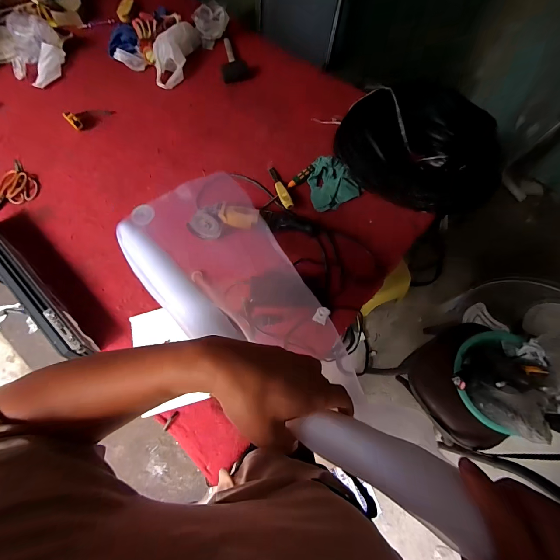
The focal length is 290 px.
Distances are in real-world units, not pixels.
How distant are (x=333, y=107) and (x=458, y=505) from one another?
117.5 centimetres

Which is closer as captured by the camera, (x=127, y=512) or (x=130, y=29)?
(x=127, y=512)

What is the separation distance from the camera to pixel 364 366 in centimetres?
148.9

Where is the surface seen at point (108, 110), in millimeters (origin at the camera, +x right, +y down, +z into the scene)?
(-637, -626, 1035)

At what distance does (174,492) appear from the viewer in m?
1.330

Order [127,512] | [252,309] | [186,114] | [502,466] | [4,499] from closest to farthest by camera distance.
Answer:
[4,499] < [127,512] < [252,309] < [502,466] < [186,114]

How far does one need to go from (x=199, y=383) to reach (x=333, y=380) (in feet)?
4.398

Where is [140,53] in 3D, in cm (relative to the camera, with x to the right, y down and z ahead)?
(-55.2, -88.7, 110.0)

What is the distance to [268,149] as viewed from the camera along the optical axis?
0.970 meters

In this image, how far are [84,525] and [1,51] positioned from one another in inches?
69.39

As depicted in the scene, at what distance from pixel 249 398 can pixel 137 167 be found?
0.966 m

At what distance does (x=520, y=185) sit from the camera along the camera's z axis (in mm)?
1914

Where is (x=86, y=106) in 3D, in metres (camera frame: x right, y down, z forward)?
(-0.723, -0.644, 1.037)

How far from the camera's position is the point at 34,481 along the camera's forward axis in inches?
8.64

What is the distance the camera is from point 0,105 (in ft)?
3.467

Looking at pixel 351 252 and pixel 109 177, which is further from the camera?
pixel 109 177

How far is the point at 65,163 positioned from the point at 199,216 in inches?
22.00

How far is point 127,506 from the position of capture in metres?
0.250

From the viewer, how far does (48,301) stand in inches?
28.43

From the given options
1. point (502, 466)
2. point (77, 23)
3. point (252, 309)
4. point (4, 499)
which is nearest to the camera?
point (4, 499)

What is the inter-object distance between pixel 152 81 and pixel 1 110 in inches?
22.79

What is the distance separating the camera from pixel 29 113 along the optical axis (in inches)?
40.67

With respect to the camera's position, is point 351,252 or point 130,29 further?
point 130,29
